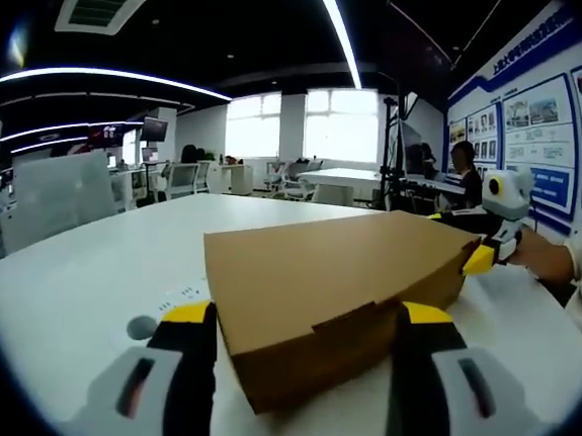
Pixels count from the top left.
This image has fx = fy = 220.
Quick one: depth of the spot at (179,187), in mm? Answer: around 2439 mm
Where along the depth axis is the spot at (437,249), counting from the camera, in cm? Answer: around 16.8 cm
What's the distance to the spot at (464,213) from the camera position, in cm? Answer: around 24.9 cm
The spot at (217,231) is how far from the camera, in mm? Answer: around 488 mm
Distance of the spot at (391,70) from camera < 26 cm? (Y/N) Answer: N
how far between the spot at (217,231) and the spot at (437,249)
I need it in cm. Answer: around 45.1 cm
